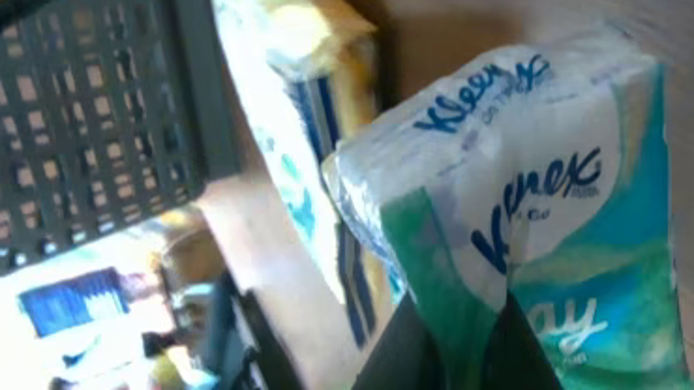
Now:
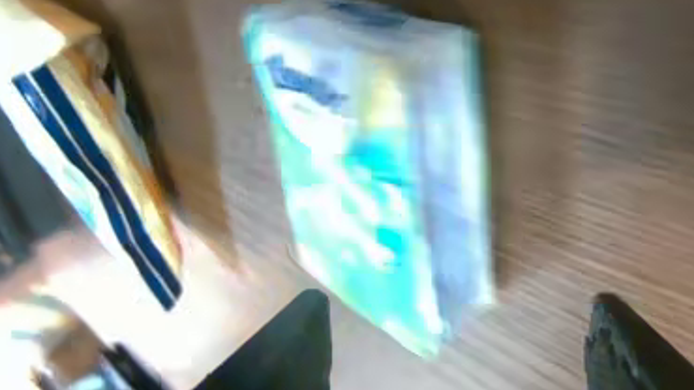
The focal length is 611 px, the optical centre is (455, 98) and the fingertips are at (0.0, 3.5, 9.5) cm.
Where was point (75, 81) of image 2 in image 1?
[347, 93]
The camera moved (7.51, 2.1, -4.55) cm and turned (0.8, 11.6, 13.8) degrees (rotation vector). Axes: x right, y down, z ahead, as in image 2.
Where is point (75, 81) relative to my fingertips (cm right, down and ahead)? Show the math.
In image 1: (347, 93)
Lens distortion: small
Without the rotation = (347, 93) rotated by (-0.8, -11.6, -13.8) degrees = (217, 144)
Disparity in x = 217 − 75 = 142 px
Pixels from centre = 217 − 455 = -238 px
Depth = (focal length × move right − pixels from centre × move ahead) / disparity = (611 × 7.51 − (-238) × (-4.55)) / 142 = (4588.61 − 1082.9) / 142 = 3505.71 / 142 = 24.7 cm
Right of the camera = (x − centre x) × depth / focal length = (75 − 455) × 24.7 / 611 = -15.4 cm
Down from the camera = (y − centre y) × depth / focal length = (81 − 98) × 24.7 / 611 = -0.7 cm
Offset = (right, down, depth) − fingertips = (-15.4, -0.7, 24.7) − (0.0, 3.5, 9.5) = (-15.4, -4.2, 15.2) cm
Between the fingers? no
